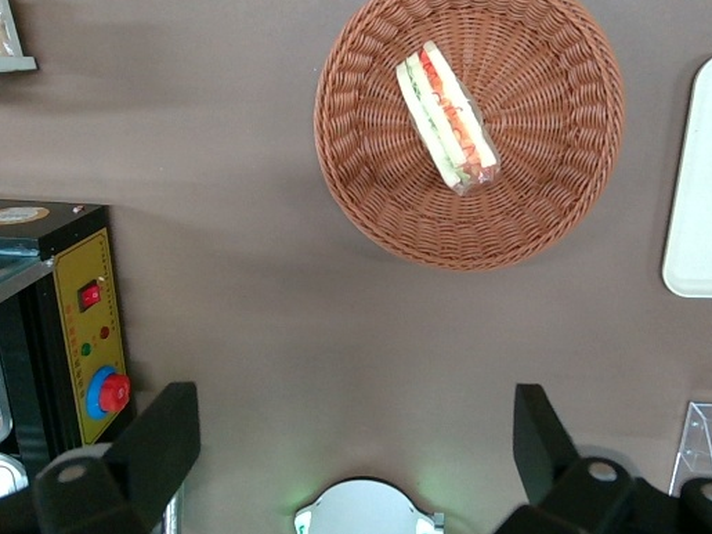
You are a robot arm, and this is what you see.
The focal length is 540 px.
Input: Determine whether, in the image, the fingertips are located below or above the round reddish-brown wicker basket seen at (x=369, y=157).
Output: The fingertips appear below the round reddish-brown wicker basket seen at (x=369, y=157) in the image.
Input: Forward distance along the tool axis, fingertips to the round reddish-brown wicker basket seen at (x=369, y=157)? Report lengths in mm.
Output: Approx. 417 mm.
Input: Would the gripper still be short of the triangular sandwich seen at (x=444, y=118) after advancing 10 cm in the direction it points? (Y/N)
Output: Y
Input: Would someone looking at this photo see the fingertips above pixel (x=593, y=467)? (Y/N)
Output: Y.
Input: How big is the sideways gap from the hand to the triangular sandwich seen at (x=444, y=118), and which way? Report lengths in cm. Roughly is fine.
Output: Best guess: 5 cm right.
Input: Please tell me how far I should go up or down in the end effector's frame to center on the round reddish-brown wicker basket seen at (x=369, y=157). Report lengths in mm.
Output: Shift 49 mm up.
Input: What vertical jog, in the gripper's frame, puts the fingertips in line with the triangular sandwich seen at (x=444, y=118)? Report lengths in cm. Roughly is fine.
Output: Move 9 cm up.
